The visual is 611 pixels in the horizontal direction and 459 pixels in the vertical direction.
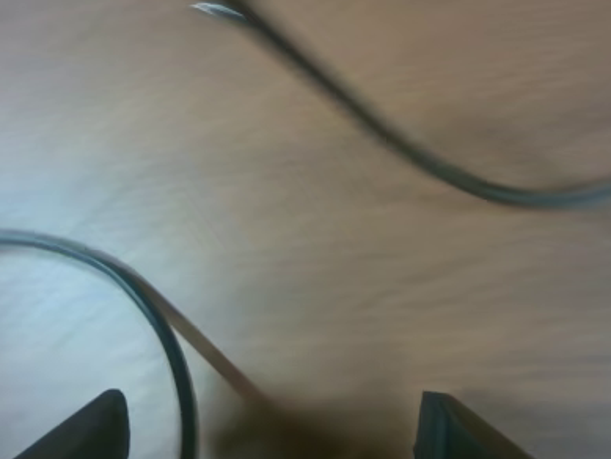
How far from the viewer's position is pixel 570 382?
106mm

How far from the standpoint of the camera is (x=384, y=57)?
124mm

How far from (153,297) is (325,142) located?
56 mm

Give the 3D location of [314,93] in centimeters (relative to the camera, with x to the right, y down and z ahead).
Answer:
(0.2, -3.3, 12.5)

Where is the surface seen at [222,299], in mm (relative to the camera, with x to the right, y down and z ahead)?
(-20, 17, 120)

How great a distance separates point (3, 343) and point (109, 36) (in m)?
0.086

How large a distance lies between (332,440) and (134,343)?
0.169ft

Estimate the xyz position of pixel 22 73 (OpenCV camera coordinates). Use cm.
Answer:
(-7.9, -4.4, 13.9)

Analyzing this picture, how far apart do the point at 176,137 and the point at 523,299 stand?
90mm

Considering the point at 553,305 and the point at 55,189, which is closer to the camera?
the point at 553,305

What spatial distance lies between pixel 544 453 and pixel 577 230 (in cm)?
4.7

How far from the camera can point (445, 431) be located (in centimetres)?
8.4

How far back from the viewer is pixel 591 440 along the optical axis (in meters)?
0.104

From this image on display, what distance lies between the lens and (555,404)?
0.348ft

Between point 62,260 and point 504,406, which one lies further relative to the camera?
point 62,260

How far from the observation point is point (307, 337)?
115mm

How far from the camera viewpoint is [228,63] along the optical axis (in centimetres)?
12.9

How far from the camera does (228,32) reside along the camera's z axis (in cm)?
13.1

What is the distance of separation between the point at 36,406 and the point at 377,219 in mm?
95

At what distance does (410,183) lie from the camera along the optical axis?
0.118 metres

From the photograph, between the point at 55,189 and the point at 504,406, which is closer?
the point at 504,406
